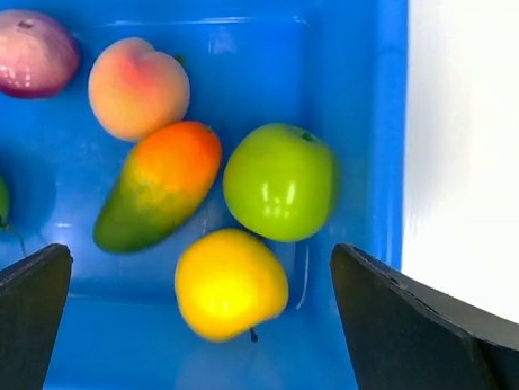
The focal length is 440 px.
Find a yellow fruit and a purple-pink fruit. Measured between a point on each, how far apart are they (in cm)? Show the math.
Yellow fruit: at (231, 283), depth ~ 28.7 cm
Purple-pink fruit: at (26, 53), depth ~ 32.4 cm
Gap in the image plane ~ 22.0 cm
Depth gap = 32.4 - 28.7 = 3.7 cm
Total distance = sqrt(gap in the image plane**2 + depth gap**2) = sqrt(22.0**2 + 3.7**2) = 22.3 cm
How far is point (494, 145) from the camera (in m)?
0.337
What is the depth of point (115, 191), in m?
0.322
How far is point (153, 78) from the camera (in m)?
0.305
